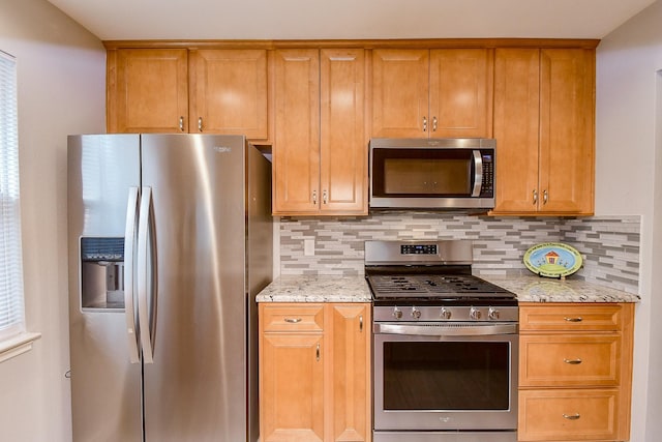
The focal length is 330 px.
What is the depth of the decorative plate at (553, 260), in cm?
228.3
